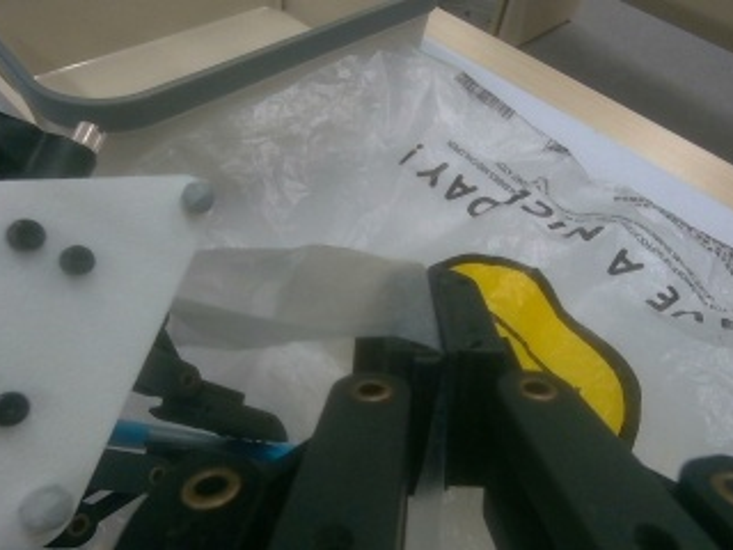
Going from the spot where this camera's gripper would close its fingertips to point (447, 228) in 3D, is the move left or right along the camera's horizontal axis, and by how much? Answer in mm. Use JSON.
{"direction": "right", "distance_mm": 28}

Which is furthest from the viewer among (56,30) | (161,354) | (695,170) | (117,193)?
(695,170)

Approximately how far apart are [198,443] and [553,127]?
13.98 inches

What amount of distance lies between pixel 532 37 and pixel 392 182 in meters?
1.908

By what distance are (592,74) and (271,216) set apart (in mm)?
1939

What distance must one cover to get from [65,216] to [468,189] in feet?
0.702

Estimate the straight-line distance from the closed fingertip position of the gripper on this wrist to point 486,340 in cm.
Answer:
1.7

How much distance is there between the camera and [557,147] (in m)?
0.251

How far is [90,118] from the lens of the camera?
8.73 inches

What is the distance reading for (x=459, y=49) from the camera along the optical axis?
1.605ft

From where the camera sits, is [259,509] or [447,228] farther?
[447,228]

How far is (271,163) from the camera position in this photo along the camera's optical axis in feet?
0.835

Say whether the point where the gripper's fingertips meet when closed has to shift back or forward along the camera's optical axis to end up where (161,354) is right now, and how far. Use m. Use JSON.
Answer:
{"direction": "forward", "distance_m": 0.044}

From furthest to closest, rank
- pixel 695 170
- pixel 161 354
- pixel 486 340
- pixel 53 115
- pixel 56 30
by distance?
pixel 695 170
pixel 56 30
pixel 53 115
pixel 161 354
pixel 486 340

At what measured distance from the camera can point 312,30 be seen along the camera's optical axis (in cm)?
27.5

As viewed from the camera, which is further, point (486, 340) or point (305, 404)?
point (305, 404)

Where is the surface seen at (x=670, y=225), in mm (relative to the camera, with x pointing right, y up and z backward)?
(170, 28, -272)

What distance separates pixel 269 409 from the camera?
8.87 inches

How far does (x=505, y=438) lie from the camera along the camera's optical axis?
0.084 m

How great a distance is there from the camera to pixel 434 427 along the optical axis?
101 mm

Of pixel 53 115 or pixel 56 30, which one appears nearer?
pixel 53 115

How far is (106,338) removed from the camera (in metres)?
0.063

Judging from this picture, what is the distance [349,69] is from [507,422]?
226 mm

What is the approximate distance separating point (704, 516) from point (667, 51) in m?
2.470

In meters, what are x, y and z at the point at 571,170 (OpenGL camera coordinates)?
(0.103, 0.053, -0.247)

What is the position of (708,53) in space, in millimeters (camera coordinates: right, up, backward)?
(1436, 927, -2026)

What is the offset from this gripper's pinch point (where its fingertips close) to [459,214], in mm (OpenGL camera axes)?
(34, 37, -137)
